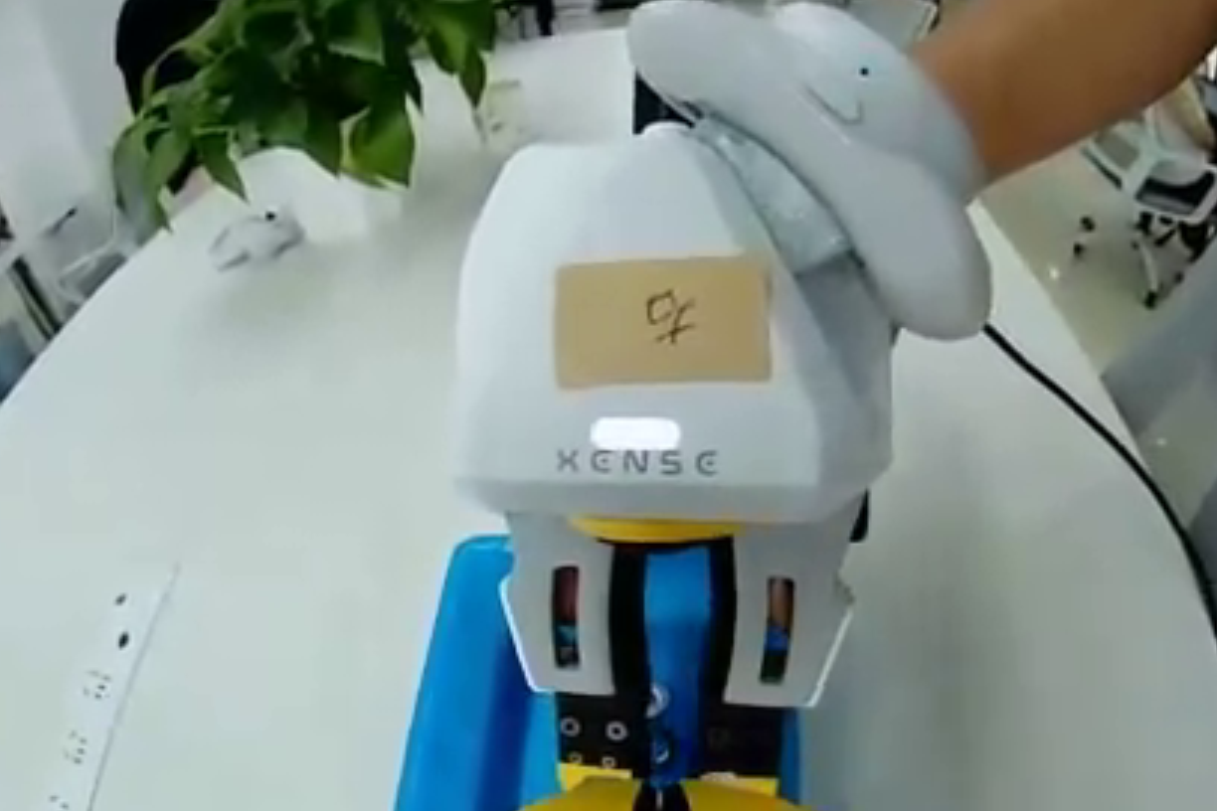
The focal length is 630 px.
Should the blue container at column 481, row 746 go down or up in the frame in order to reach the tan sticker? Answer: Up
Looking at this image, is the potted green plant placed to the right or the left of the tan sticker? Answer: Left
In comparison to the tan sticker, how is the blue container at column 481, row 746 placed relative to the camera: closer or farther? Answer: Farther
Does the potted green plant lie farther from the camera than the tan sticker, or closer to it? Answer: Farther
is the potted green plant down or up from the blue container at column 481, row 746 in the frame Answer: Up
